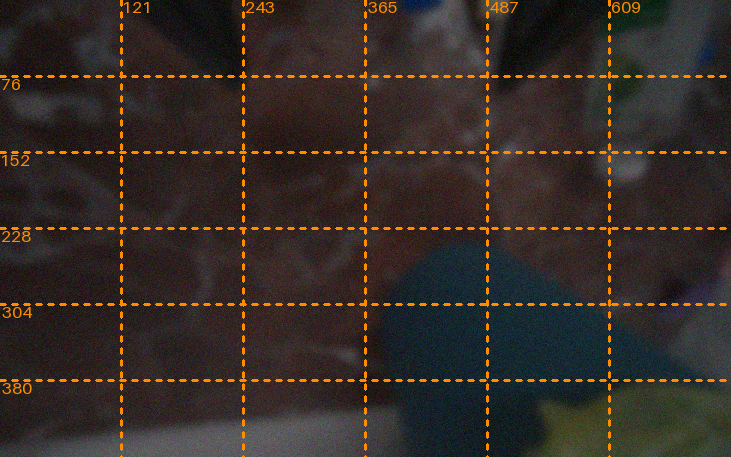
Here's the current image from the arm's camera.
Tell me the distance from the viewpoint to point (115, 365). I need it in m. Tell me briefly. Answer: Around 0.261 meters.
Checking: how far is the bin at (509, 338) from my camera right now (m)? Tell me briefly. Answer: That's 0.178 meters.
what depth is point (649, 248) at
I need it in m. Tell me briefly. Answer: I'd say 0.389 meters.
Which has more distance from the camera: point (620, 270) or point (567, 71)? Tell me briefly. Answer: The farther one is point (620, 270).
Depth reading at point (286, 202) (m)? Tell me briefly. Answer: It's about 0.238 meters away.
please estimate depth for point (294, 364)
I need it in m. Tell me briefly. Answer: Estimated at 0.314 meters.
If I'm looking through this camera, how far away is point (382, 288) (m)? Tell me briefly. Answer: I'd estimate 0.301 meters.
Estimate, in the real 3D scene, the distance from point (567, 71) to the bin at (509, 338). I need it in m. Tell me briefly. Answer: That's roughly 0.248 meters.
